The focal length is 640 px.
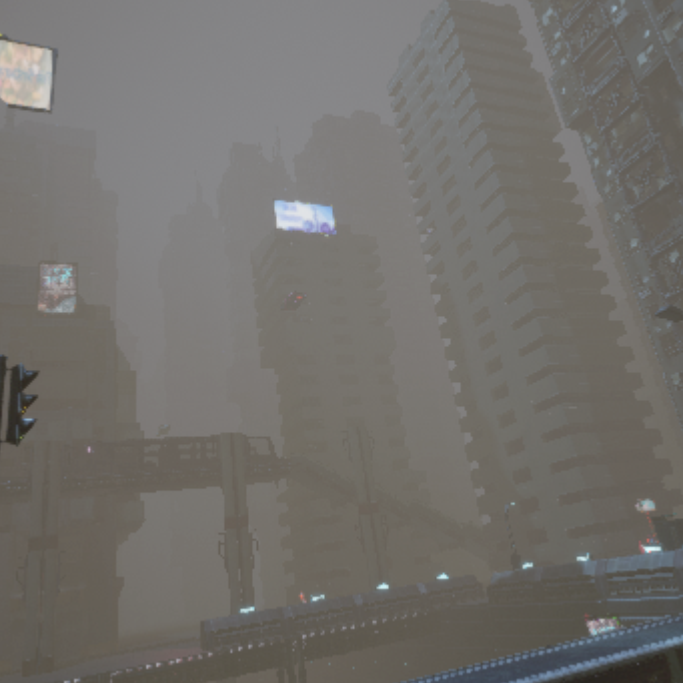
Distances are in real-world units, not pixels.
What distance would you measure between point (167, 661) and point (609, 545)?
38.0 m

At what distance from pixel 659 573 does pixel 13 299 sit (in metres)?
72.3

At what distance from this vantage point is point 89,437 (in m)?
69.6

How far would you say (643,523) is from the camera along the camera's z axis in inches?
2448

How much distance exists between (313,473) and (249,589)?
13530 mm

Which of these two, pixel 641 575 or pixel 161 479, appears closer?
pixel 641 575

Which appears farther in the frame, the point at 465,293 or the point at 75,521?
the point at 465,293

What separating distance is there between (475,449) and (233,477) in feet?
91.5

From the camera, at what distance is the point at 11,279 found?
77.8 m

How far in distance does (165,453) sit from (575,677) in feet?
185

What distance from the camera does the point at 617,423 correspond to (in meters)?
65.6

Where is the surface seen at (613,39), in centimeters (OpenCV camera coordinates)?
(2494, -2784, 5638)

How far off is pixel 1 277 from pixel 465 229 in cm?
5622

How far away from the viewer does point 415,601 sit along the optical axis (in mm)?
54584

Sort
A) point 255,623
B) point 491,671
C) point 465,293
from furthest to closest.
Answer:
point 465,293 → point 255,623 → point 491,671

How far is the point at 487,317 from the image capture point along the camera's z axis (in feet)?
240

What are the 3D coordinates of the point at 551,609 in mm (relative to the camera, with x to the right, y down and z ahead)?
(13896, 17468, 43473)

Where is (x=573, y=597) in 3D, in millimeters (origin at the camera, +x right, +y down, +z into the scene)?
(14995, 16297, 42397)

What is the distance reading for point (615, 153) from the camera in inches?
2096

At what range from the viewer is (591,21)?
190 ft

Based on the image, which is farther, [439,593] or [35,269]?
[35,269]

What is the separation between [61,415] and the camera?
69.4 m

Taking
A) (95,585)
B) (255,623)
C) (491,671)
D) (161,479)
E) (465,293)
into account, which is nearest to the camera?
(491,671)
